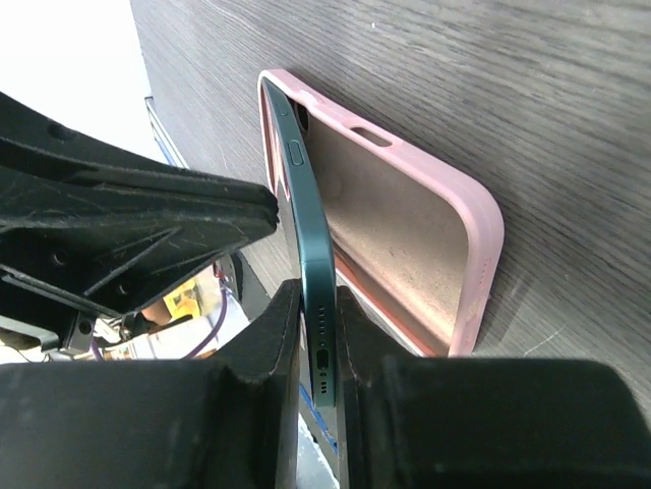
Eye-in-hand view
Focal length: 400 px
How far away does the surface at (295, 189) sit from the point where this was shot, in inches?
4.6 in
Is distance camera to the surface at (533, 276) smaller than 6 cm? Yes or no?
no
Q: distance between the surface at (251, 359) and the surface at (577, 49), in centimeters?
9.0 cm
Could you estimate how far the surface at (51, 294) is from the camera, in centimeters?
14.9 cm
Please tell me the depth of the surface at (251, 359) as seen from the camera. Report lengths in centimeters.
7.7 cm
